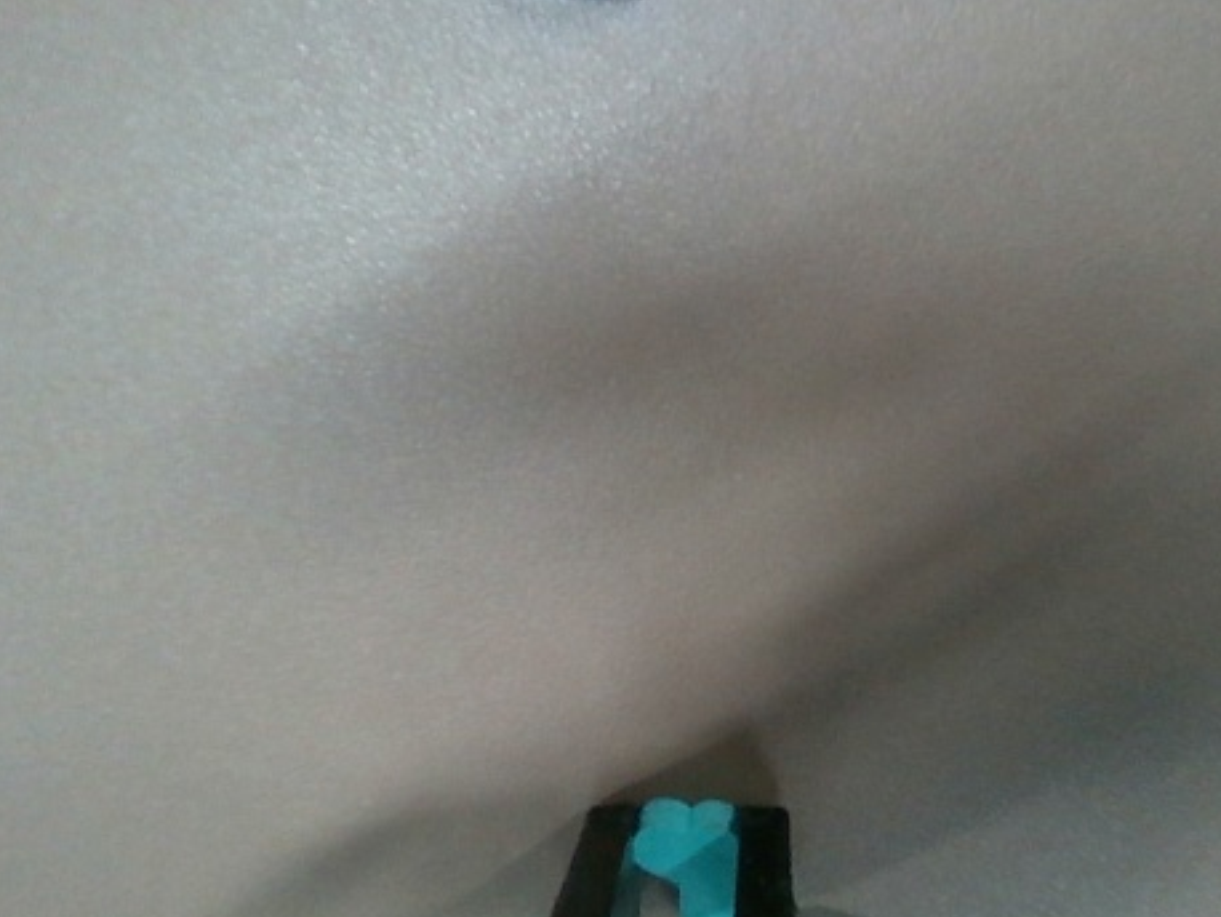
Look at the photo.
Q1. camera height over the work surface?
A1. The lens's height over the work surface is 139 mm.

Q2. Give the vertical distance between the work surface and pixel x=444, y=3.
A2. Measured up from the work surface, pixel x=444, y=3 is at 0 mm.

